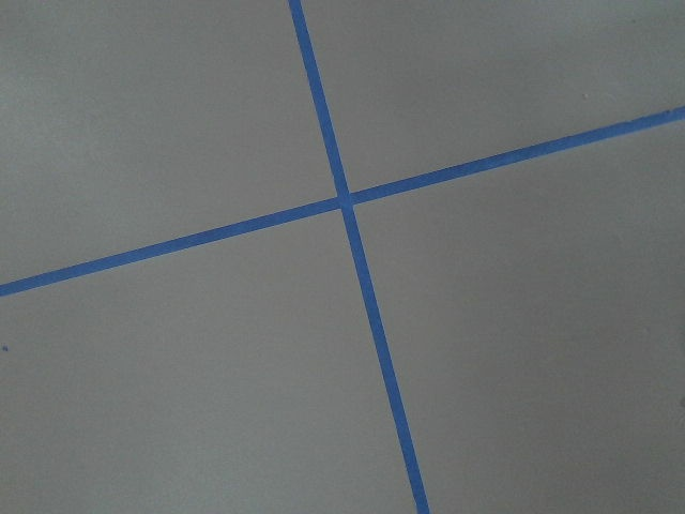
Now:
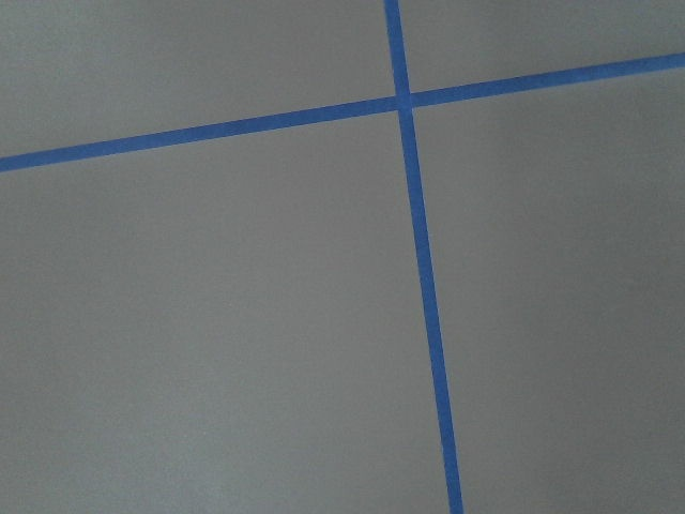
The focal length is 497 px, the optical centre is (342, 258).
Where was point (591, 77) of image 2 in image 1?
[501, 164]
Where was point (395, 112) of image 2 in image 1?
[338, 210]
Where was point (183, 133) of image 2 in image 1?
[162, 245]
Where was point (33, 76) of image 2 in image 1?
[34, 210]
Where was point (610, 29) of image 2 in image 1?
[511, 123]
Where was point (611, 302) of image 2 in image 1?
[549, 355]
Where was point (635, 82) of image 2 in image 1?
[539, 164]
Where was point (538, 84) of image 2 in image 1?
[457, 174]
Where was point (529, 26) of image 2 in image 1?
[442, 128]
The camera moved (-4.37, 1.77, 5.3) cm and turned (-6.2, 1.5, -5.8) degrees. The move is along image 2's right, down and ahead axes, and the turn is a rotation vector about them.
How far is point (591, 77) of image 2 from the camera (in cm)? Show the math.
Same point in image 1: (501, 164)
Lens distortion: small
Without the rotation = (501, 164) rotated by (6.2, -1.5, 5.8) degrees = (502, 124)
Parallax in x = 502 - 591 = -89 px
Pixels from centre = 502 - 342 = 160 px
Depth = (focal length * move right - pixels from centre * move ahead) / parallax = (497 * (-4.37) - 160 * 5.3) / (-89) = (-2171.89 - 848) / (-89) = -3019.89 / (-89) = 33.9 cm
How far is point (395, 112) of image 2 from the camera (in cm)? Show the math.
Same point in image 1: (338, 210)
Lens distortion: small
Without the rotation = (338, 210) rotated by (6.2, -1.5, 5.8) degrees = (333, 154)
Parallax in x = 333 - 395 = -62 px
Pixels from centre = 333 - 342 = -9 px
Depth = (focal length * move right - pixels from centre * move ahead) / parallax = (497 * (-4.37) - (-9) * 5.3) / (-62) = (-2171.89 - (-47.7)) / (-62) = -2124.19 / (-62) = 34.3 cm
